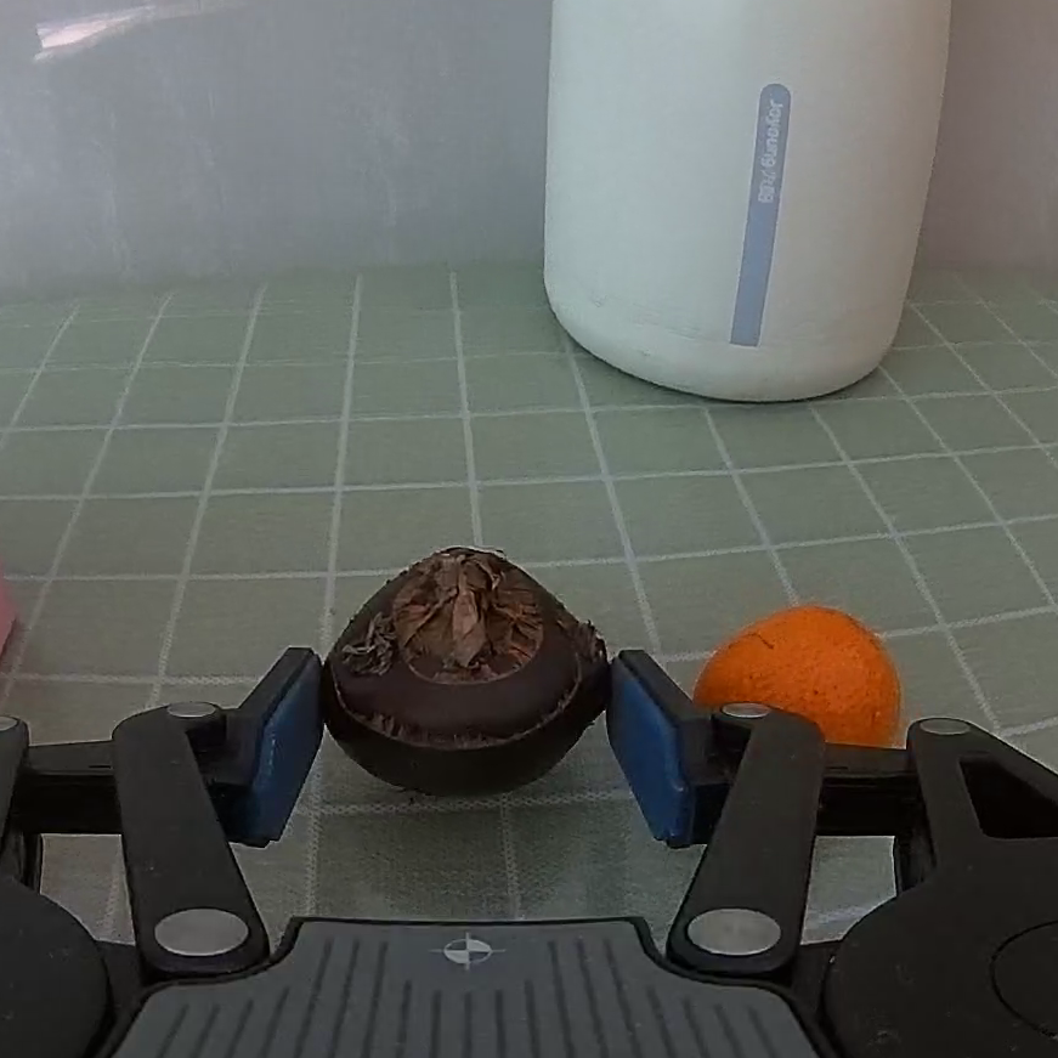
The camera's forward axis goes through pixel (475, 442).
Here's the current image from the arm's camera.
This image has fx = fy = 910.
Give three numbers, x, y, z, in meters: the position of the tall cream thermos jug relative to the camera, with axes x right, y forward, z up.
(0.073, 0.211, 0.109)
